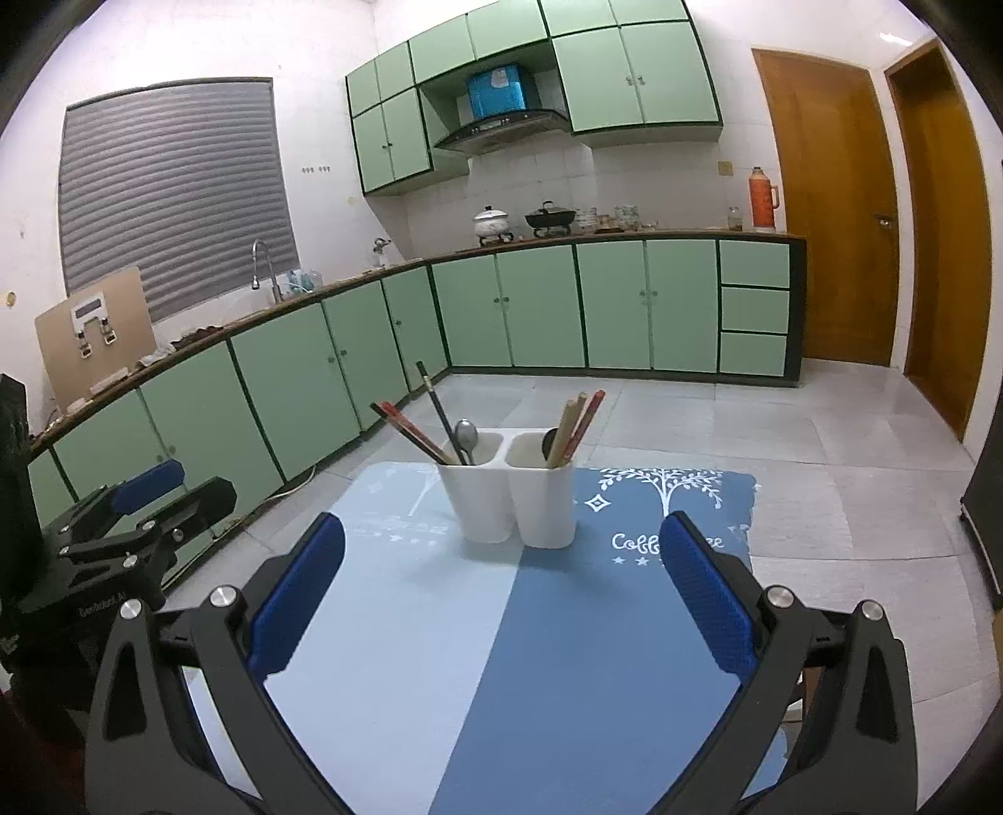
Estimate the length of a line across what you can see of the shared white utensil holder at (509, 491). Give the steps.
Real size ≈ 14.0 cm
Opposite edges: (446, 490), (573, 487)
Size in the image = √((573 - 446)² + (490 - 487)²) = 127 px
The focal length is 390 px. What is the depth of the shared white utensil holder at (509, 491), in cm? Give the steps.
Depth = focal length · real size / size in the image = 390 · 14.0 / 127 = 43.0 cm
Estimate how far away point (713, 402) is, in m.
1.63
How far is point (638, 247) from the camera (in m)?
1.67
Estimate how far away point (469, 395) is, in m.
2.17
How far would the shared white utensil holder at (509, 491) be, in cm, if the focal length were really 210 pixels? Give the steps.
Depth = focal length · real size / size in the image = 210 · 14.0 / 127 = 23.1 cm
